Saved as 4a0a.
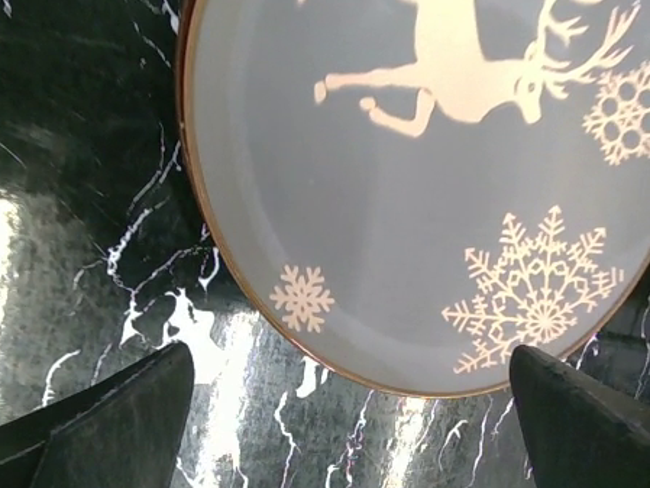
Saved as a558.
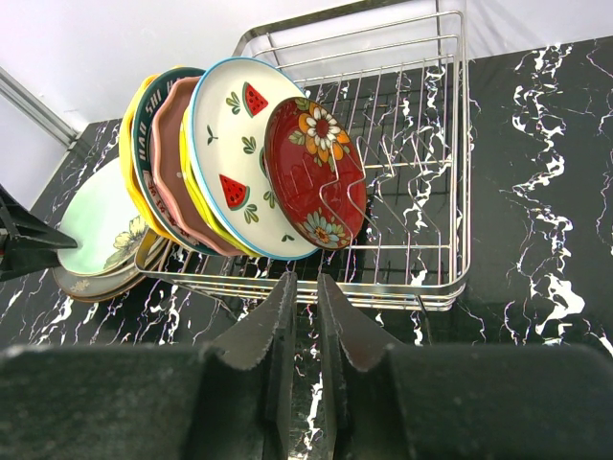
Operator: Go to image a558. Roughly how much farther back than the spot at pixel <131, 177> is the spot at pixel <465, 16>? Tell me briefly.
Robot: Just about 139 mm.
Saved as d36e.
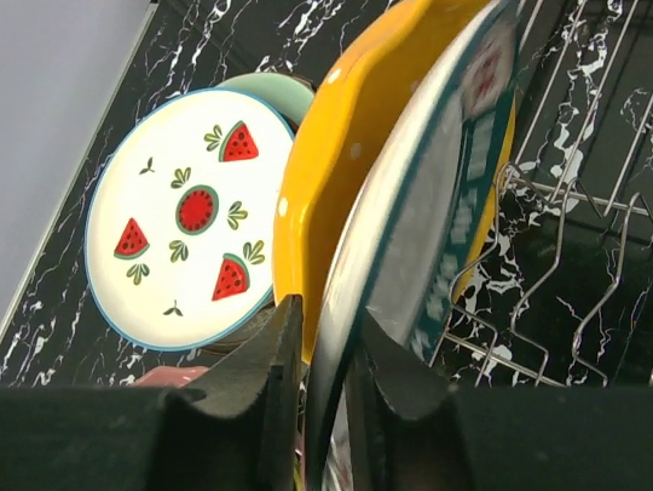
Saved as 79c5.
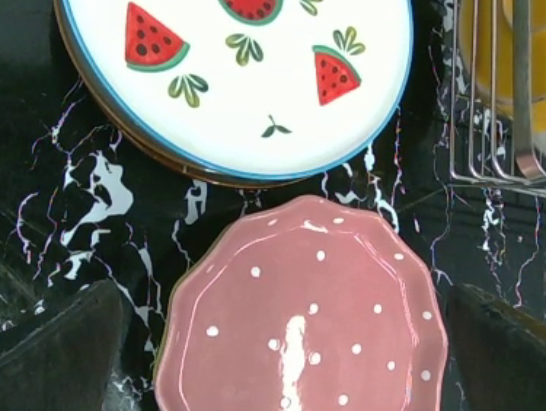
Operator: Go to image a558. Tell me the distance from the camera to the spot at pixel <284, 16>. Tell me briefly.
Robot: Its depth is about 525 mm.
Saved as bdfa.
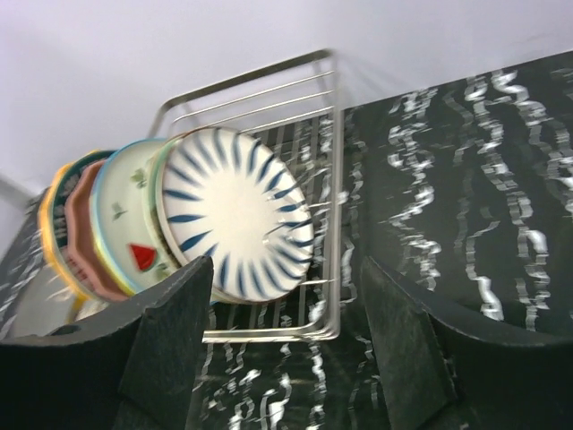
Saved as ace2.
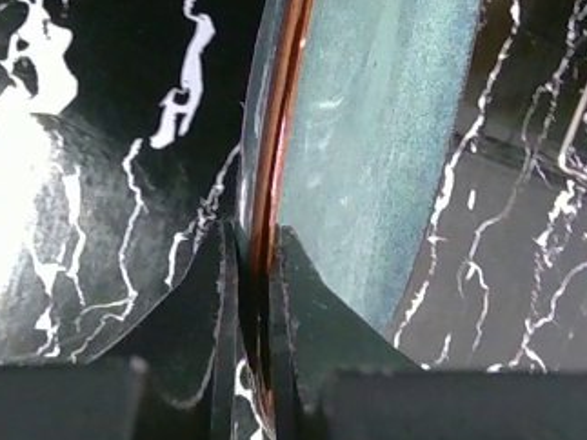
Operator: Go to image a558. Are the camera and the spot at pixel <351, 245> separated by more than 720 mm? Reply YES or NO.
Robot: NO
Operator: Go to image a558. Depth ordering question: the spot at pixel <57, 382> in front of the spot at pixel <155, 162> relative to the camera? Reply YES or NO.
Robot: YES
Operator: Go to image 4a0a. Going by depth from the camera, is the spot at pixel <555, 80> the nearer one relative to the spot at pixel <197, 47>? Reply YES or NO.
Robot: NO
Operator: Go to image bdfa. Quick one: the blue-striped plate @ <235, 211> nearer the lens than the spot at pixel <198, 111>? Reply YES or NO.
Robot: YES
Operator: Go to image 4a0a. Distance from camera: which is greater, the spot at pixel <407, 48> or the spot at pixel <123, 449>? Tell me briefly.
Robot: The spot at pixel <407, 48> sits farther back.
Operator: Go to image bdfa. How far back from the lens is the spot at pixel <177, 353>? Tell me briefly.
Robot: 102 mm.
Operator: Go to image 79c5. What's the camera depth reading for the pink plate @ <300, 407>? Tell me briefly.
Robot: I'd estimate 340 mm.
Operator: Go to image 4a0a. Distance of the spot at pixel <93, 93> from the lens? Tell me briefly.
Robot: It's roughly 199 mm from the lens.
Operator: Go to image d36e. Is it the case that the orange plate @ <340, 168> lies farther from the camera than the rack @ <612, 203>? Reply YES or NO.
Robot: NO
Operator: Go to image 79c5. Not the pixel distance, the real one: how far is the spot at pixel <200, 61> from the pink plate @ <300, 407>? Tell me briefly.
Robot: Somewhere around 208 mm.
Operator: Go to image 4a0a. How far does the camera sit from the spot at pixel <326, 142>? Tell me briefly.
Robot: I'd estimate 203 mm.
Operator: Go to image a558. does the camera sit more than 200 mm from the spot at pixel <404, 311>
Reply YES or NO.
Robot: YES
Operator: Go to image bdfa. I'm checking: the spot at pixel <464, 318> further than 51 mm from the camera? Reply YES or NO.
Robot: YES
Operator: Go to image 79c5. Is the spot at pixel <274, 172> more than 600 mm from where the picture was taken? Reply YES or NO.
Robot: NO
